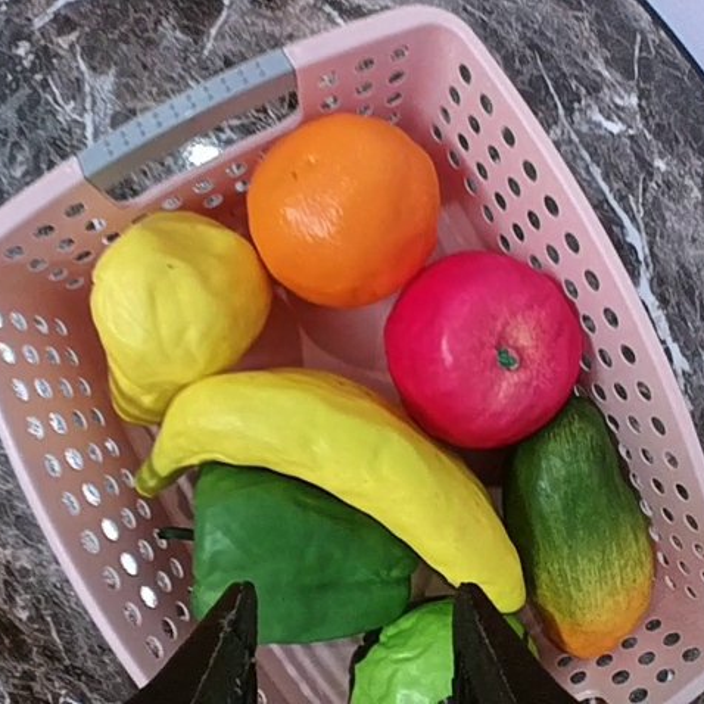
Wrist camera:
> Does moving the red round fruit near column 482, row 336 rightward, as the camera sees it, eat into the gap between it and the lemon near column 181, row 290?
no
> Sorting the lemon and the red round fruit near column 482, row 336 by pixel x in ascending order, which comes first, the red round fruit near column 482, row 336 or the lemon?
the lemon
